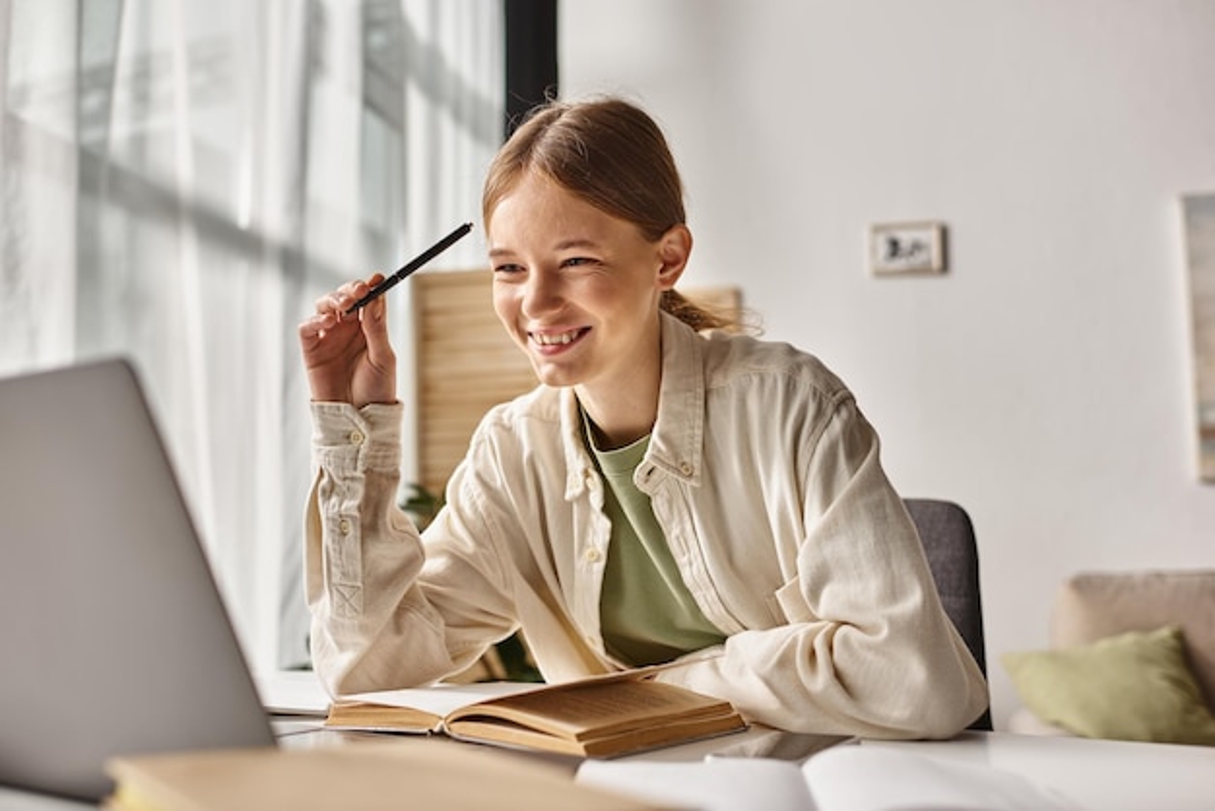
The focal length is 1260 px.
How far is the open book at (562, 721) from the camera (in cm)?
94.2
